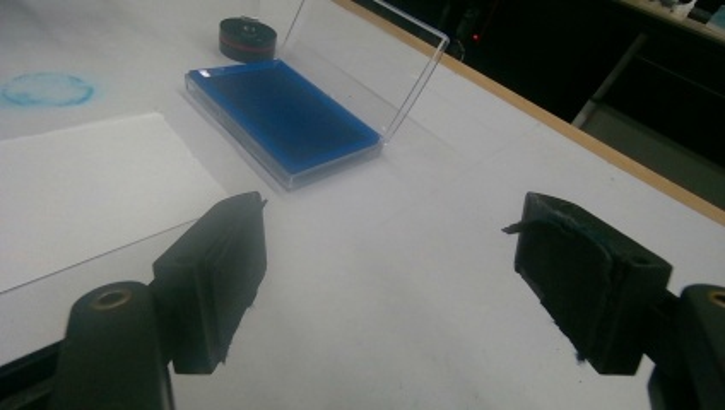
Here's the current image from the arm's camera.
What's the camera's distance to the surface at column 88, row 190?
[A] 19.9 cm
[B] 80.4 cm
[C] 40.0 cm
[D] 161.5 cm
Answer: A
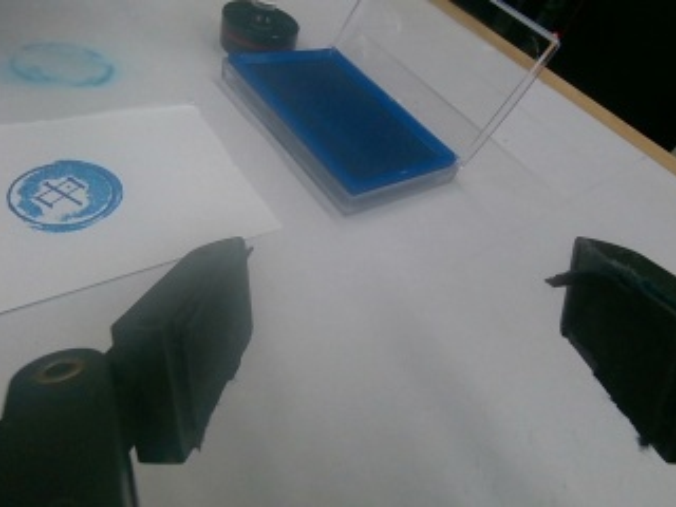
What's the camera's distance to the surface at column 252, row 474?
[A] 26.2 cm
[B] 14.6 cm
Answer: B
